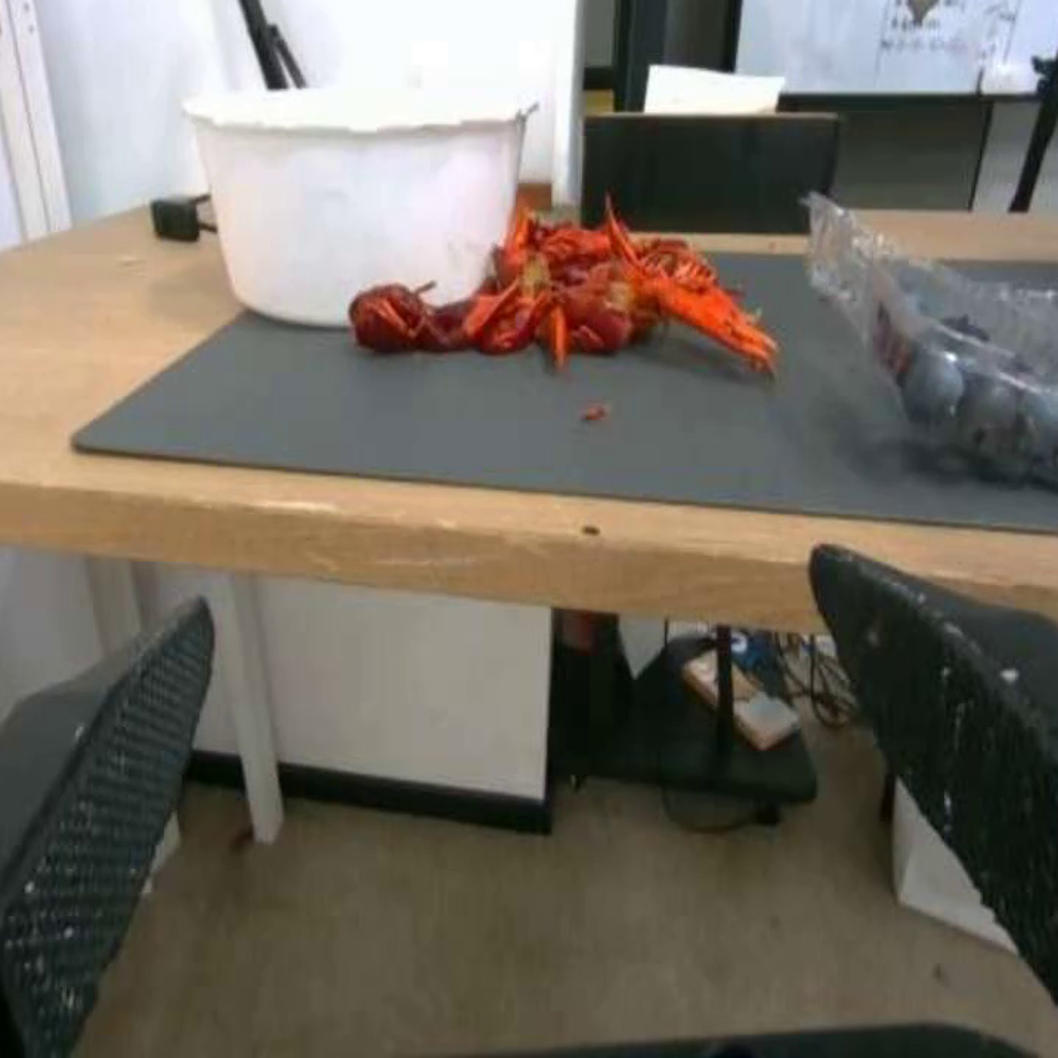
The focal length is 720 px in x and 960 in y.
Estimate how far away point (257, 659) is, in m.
1.128
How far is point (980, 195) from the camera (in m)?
2.388
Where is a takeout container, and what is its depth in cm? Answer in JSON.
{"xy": [346, 191], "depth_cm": 40.0}
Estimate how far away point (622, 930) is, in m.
1.046
